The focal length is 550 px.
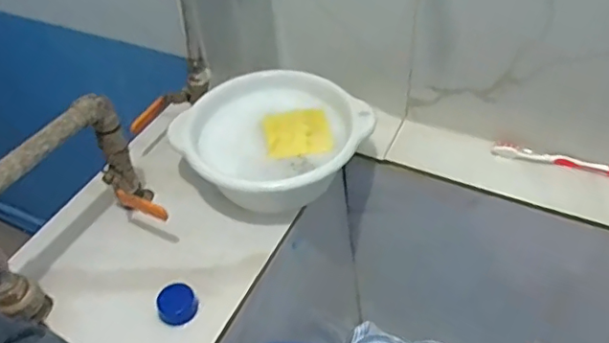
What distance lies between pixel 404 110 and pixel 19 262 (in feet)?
1.65

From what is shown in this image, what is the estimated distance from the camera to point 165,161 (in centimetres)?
76.2

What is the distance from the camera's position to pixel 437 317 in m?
0.94

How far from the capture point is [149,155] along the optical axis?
0.75 meters

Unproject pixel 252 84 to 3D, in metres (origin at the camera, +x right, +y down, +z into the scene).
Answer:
(-0.065, -0.108, 0.686)

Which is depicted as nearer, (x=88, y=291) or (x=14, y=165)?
(x=14, y=165)

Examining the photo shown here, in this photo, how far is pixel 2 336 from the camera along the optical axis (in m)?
0.54

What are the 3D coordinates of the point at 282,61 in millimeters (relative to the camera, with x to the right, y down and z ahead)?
(-31, -158, 793)

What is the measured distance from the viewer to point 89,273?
0.63 m

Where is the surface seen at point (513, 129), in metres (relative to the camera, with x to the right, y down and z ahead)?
(0.260, -0.052, 0.685)

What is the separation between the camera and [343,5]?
2.282 feet

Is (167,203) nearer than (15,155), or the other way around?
(15,155)

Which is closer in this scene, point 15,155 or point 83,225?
point 15,155

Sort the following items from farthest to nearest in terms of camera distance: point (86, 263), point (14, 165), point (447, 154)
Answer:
point (447, 154) → point (86, 263) → point (14, 165)

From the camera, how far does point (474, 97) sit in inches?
26.92

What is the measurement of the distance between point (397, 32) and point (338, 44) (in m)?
0.09

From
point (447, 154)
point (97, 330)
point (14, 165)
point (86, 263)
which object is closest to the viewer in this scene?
point (14, 165)

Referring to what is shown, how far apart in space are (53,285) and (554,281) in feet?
2.31

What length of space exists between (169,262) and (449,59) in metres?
0.42

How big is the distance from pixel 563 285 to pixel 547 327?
0.246ft

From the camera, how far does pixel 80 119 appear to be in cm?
55.0

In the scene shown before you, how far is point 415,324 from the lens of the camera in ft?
3.14

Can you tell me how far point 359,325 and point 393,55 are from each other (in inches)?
18.91
